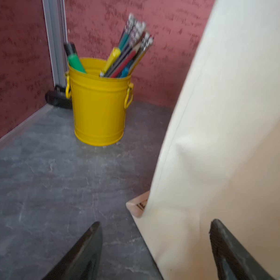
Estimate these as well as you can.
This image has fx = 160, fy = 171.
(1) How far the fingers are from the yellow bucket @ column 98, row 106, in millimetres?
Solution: ~199 mm
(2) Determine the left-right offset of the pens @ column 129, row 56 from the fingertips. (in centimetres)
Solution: left: 3.8 cm
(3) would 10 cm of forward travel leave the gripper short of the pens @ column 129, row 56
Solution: yep
